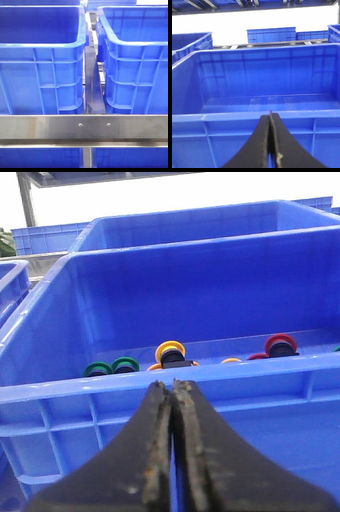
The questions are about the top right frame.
1. How should the TCP move vertically in its camera image, up or down, to point straight at the box at (271, 115)?
Up.
2. please estimate depth for the box at (271, 115)
A rough figure will do.
11 centimeters.
